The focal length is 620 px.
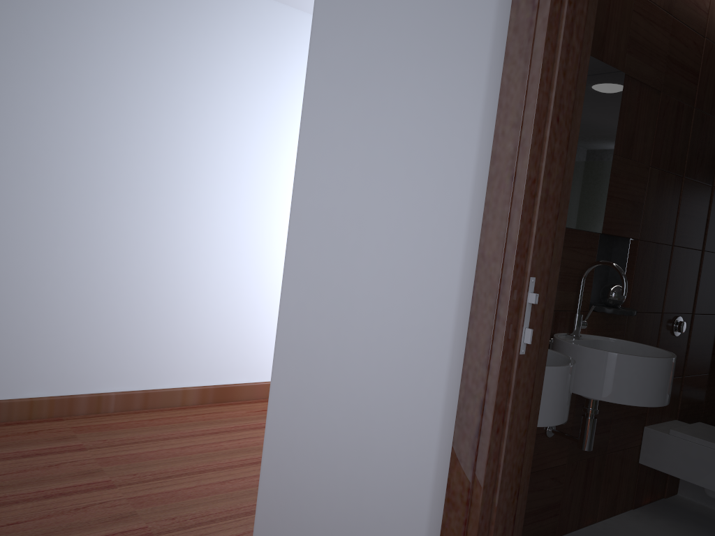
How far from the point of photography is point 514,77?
1077mm

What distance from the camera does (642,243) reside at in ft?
8.85

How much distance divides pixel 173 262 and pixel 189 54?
1.17 m

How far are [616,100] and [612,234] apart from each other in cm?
53

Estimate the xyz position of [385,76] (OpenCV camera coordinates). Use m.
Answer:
(0.06, -0.44, 1.43)

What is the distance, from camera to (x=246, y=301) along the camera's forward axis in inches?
152

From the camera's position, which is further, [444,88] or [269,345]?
[269,345]

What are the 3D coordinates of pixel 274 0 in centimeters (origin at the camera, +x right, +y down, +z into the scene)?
(-50, -161, 372)

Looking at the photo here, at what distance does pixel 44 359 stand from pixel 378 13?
261 cm

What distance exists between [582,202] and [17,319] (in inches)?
106

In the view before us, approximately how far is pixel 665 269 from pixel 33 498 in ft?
9.33

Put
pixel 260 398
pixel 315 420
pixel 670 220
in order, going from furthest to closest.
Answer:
pixel 260 398 → pixel 670 220 → pixel 315 420

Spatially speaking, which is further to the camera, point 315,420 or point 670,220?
point 670,220

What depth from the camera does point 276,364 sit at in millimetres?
1729

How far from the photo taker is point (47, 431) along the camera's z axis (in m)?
3.03

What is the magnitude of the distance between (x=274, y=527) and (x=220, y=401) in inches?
87.2

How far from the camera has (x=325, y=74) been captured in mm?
1621

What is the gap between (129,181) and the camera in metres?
3.33

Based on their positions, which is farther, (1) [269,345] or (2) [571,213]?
(1) [269,345]

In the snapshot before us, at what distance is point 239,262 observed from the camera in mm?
3800

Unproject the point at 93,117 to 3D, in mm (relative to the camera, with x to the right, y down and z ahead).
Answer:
(-1355, -774, 3183)

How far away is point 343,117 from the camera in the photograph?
5.08 feet

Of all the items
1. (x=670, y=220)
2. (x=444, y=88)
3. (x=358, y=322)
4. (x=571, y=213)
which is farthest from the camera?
(x=670, y=220)
